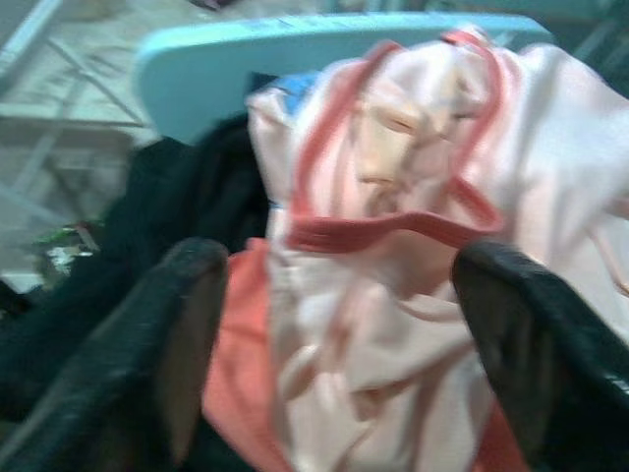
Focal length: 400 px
From the camera's point of view, which is nearer: the spot at [605, 211] or the spot at [337, 322]?
Answer:
the spot at [337, 322]
Pick the farther one: the spot at [582, 87] or the spot at [336, 292].
Answer:
the spot at [582, 87]
Depth to the spot at [387, 173], please. (in cm)
Answer:
roughly 17.6 centimeters
closer one? the spot at [376, 54] / the spot at [452, 387]
Answer:
the spot at [452, 387]
